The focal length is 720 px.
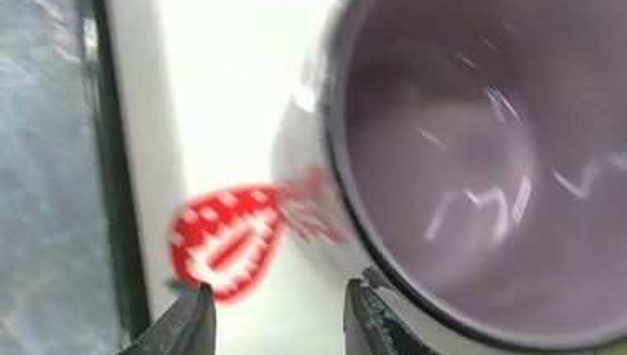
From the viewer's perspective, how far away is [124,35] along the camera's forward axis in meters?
0.207

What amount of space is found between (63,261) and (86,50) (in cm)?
6.2

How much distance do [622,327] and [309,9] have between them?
0.427 feet

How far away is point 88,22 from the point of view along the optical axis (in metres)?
0.197

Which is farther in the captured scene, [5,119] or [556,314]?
[5,119]

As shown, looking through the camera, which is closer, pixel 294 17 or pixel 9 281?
pixel 9 281

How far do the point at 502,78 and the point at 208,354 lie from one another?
0.371ft

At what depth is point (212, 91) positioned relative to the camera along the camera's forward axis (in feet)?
0.693

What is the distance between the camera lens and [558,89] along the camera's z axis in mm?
184

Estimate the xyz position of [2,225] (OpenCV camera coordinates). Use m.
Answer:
(-0.089, 0.014, 0.199)

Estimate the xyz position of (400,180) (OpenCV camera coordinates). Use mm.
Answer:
(24, 1, 204)

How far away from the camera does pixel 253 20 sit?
216 mm

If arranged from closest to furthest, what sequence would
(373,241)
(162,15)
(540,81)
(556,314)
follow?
1. (373,241)
2. (556,314)
3. (540,81)
4. (162,15)

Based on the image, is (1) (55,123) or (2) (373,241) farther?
(1) (55,123)

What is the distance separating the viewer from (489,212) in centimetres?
20.2

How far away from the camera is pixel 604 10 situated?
15.8 cm

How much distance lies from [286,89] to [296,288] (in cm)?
5.9

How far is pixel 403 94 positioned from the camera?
0.204m

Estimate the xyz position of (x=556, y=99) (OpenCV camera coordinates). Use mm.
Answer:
(62, -20, 185)

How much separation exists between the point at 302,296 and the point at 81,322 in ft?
0.212

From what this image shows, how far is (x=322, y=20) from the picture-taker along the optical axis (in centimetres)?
22.1

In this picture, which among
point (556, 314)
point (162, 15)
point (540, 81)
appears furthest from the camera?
point (162, 15)

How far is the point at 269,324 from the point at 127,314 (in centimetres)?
4.2
